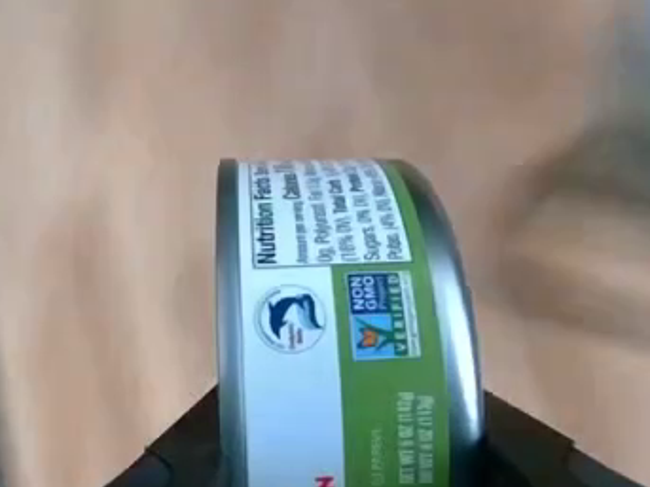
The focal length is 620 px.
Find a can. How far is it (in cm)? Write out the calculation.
Position in the image: (349, 387)
Endpoints: (218, 396), (480, 393)
Apparent size = sqrt((480 - 218)^2 + (396 - 393)^2) = 262 px
Physical size: about 3.3 cm
Distance = focal length * physical size / apparent size = 620 * 3.3 / 262 = 7.8 cm
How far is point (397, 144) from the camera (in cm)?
38.7
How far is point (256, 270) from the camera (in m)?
0.084
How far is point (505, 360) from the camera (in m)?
0.356
